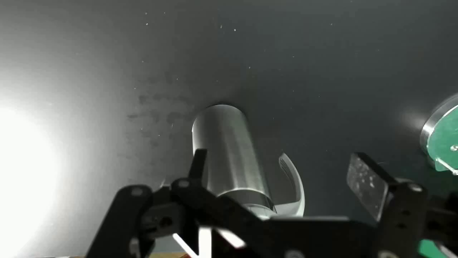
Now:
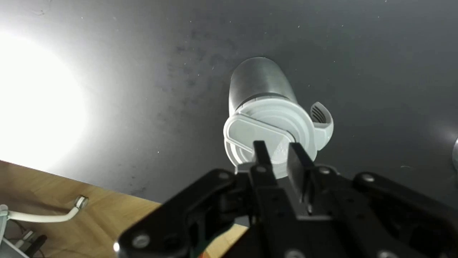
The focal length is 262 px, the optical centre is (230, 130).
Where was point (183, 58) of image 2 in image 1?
[138, 124]
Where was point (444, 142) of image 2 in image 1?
[411, 129]
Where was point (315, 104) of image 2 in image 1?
[282, 158]
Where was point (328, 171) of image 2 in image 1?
on the gripper
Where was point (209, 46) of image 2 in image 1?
[162, 106]
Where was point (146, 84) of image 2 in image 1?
[107, 156]
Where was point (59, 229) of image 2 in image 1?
out of view
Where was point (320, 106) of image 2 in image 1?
[288, 158]
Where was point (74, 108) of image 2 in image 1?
[38, 197]
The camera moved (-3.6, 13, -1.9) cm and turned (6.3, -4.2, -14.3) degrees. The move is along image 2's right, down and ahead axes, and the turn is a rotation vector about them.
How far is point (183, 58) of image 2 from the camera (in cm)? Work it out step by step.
In image 1: (138, 124)
Lens distortion: small
Without the rotation = (138, 124) rotated by (-6.3, 4.2, 14.3) degrees = (160, 133)
Shift in y = 133 - 58 = 75 px
Pixels from centre = 133 - 130 = 3 px
Depth = (focal length · move down - pixels from centre · move ahead) / shift = (262 · 13 - 3 · (-1.9)) / 75 = (3406 - (-5.7)) / 75 = 3411.7 / 75 = 45.5 cm
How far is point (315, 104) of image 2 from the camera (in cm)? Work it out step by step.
In image 1: (282, 158)
Lens distortion: small
Without the rotation = (282, 158) rotated by (-6.3, 4.2, 14.3) degrees = (291, 203)
Shift in y = 203 - 104 = 99 px
Pixels from centre = 203 - 130 = 73 px
Depth = (focal length · move down - pixels from centre · move ahead) / shift = (262 · 13 - 73 · (-1.9)) / 99 = (3406 - (-138.7)) / 99 = 3544.7 / 99 = 35.8 cm
